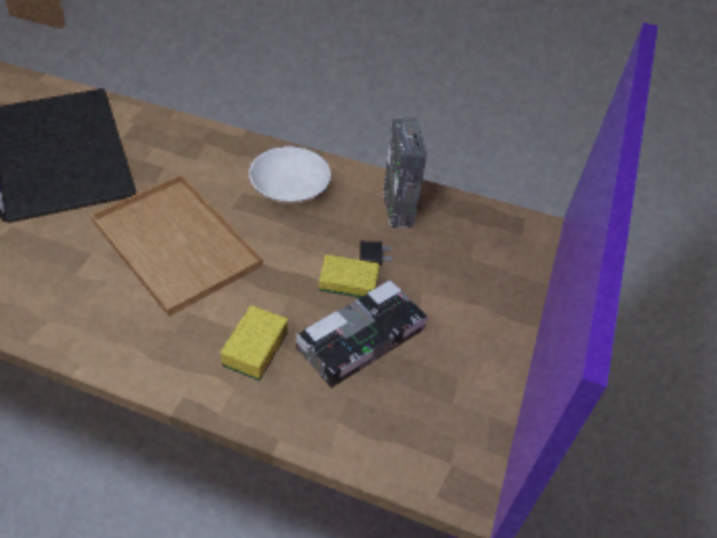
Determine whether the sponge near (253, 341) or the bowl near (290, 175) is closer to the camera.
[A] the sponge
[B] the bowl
[A]
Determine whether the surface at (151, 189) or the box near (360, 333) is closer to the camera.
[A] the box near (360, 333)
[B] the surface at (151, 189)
[A]
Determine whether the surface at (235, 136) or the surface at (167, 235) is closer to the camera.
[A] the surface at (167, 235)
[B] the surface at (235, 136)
[A]
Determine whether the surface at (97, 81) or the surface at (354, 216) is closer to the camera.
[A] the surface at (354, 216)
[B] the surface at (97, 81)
[A]
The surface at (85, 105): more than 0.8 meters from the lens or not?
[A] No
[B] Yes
[B]
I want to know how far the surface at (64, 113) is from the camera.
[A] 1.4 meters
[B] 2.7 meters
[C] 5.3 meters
[A]
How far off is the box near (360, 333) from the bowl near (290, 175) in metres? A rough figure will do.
0.4 meters
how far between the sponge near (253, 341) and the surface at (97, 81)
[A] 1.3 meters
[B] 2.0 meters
[B]
